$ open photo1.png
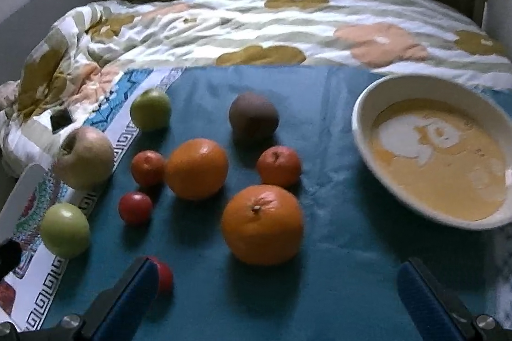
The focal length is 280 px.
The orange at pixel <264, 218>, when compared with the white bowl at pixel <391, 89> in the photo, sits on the left.
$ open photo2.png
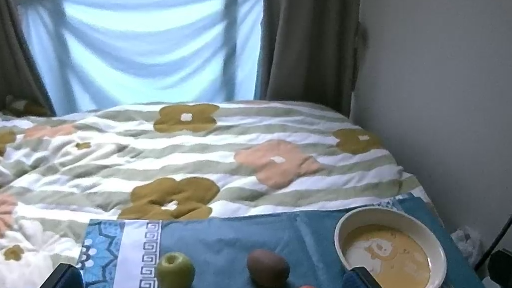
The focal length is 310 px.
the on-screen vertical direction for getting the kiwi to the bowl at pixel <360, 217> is up
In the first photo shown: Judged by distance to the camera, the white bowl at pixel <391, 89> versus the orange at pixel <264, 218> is farther.
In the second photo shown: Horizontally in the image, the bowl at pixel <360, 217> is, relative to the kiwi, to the right.
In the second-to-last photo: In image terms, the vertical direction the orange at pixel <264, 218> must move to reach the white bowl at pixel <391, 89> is up.
